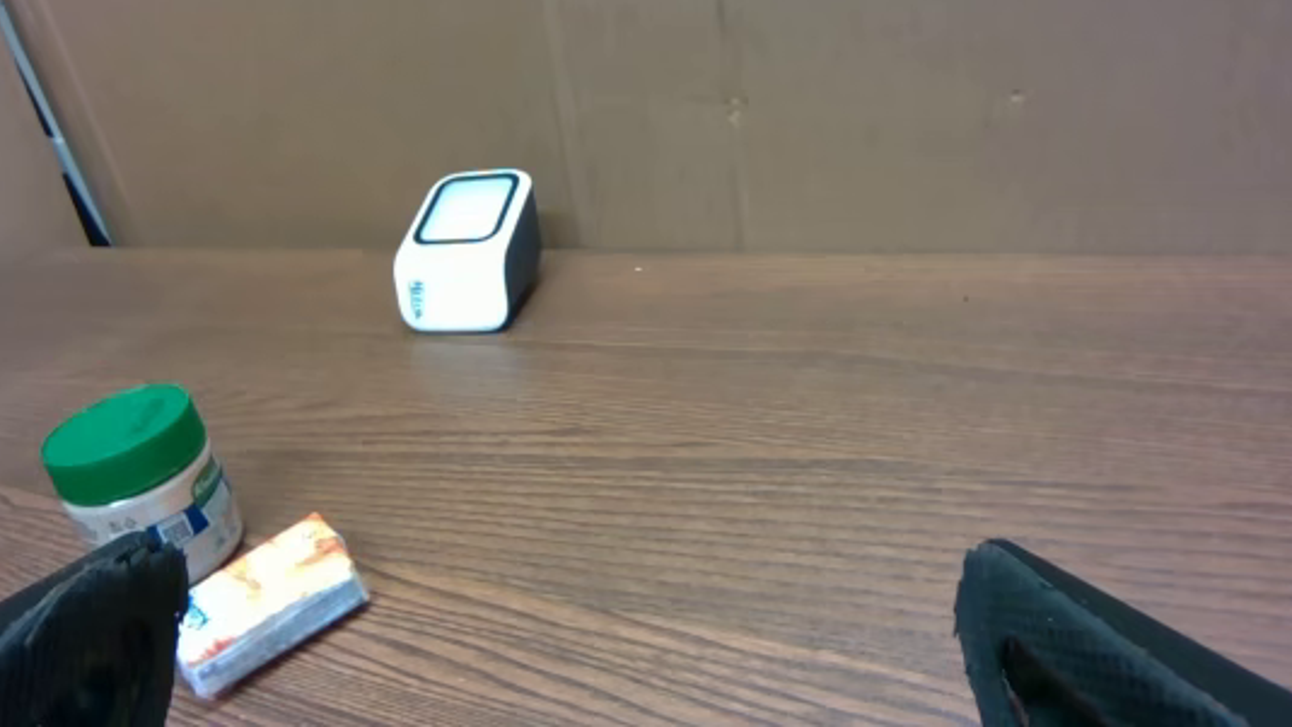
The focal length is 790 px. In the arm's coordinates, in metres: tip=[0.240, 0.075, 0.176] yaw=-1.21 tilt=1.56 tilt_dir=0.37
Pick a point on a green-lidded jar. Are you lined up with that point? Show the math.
Green-lidded jar: at (138, 477)
Going straight down, the gripper lands: below the image
Error right in the image ≈ -0.220 m
Error up in the image ≈ 0.201 m
Image right, in the arm's axes = (cos(yaw), sin(yaw)) = (cos(-1.21), sin(-1.21)) = (0.353, -0.936)
Image up, in the arm's axes = (-sin(yaw), cos(yaw)) = (0.936, 0.353)
Move = error right × image right + error up × image up = -0.220 × (0.353, -0.936) + 0.201 × (0.936, 0.353) = (0.110, 0.277) m
Goal = tip + move = (0.240, 0.075) + (0.110, 0.277) = (0.350, 0.352) m
Distance to move = √(0.110² + 0.277²) = 0.298 m
Lined up (within 0.02 m)? 0.298 ≥ 0.02, so no
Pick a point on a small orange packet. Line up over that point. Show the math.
Small orange packet: at (269, 597)
Going straight down, the gripper lands: below the image
Error right in the image ≈ -0.162 m
Error up in the image ≈ 0.168 m
Image right, in the arm's axes = (cos(yaw), sin(yaw)) = (cos(-1.21), sin(-1.21)) = (0.353, -0.936)
Image up, in the arm's axes = (-sin(yaw), cos(yaw)) = (0.936, 0.353)
Move = error right × image right + error up × image up = -0.162 × (0.353, -0.936) + 0.168 × (0.936, 0.353) = (0.100, 0.211) m
Goal = tip + move = (0.240, 0.075) + (0.100, 0.211) = (0.340, 0.286) m
Distance to move = √(0.100² + 0.211²) = 0.233 m
Lined up before moving (within 0.02 m)? 0.233 ≥ 0.02, so no
